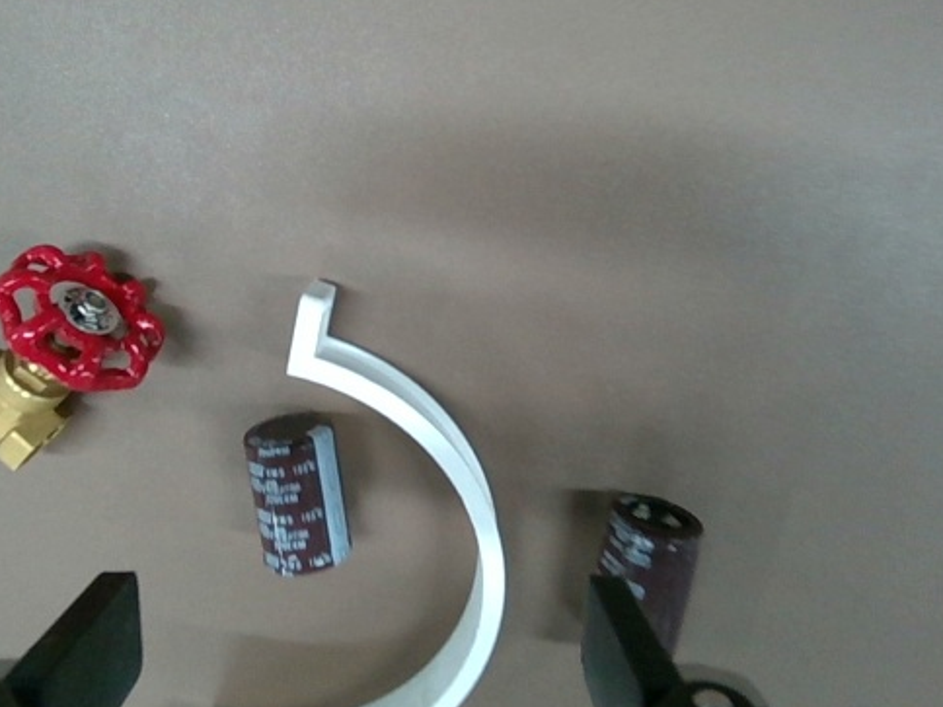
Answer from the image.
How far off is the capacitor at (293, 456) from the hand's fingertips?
The gap between the jaw tips and the capacitor at (293, 456) is about 78 millimeters.
